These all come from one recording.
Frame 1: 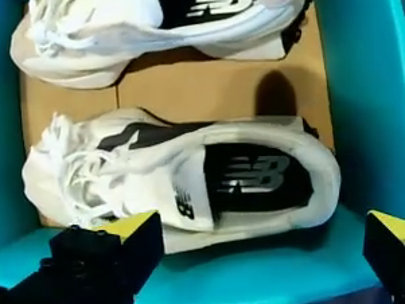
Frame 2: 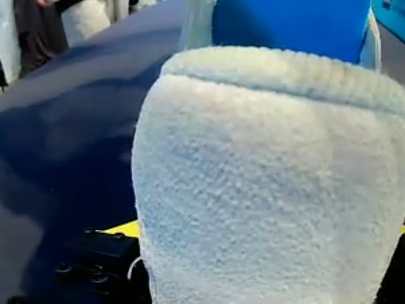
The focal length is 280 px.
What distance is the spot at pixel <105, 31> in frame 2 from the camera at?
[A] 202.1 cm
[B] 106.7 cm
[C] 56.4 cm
[C]
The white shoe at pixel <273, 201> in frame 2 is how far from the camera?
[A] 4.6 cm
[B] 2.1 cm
[A]
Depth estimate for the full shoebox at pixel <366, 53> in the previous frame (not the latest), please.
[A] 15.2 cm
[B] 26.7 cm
[A]
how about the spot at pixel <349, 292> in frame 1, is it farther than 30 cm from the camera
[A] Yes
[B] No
[B]
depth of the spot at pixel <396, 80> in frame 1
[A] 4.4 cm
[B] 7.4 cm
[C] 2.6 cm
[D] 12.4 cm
[D]
